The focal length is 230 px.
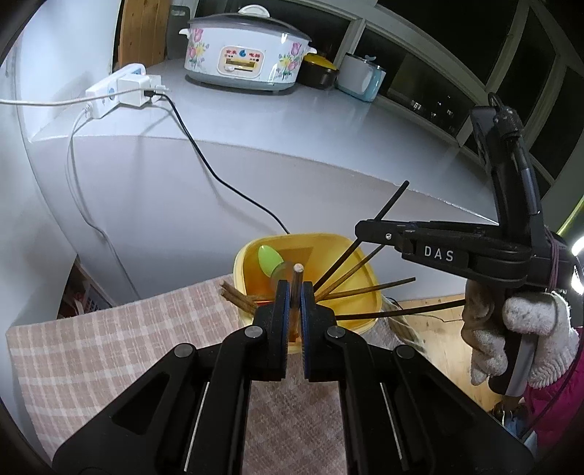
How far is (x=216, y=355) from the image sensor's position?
63 millimetres

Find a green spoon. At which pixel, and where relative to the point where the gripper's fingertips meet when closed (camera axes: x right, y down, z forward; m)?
(269, 258), offset (-0.024, -0.007, 0.097)

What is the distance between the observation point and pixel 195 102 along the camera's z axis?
28.8 centimetres

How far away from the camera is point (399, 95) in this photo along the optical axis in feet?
2.82

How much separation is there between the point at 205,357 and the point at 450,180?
55.8cm

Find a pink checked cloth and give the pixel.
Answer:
(110,340)

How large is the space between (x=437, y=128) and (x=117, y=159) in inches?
54.10

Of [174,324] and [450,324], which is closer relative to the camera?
[174,324]

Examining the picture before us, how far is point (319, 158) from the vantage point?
0.869 ft

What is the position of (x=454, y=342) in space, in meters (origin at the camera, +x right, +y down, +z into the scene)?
(0.632, 0.436, 0.631)

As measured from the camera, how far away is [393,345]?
316mm

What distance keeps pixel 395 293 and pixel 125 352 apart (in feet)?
2.26

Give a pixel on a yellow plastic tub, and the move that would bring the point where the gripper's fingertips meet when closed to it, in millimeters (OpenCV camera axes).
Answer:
[360,278], offset (76, 18, 112)

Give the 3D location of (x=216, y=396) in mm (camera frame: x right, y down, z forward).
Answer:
(-21, 45, 46)

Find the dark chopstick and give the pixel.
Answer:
(392, 199)

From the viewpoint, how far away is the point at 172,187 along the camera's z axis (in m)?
0.27

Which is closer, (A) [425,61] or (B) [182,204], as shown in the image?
(B) [182,204]

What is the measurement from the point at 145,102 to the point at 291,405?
47.7cm

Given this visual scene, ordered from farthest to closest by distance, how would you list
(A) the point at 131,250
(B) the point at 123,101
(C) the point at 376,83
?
(C) the point at 376,83 → (A) the point at 131,250 → (B) the point at 123,101

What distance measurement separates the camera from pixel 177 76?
0.39m

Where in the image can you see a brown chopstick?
(296, 281)

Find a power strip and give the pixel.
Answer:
[113, 88]

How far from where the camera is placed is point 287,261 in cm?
23.8
